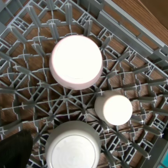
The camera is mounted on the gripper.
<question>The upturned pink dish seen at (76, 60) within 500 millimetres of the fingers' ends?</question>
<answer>yes</answer>
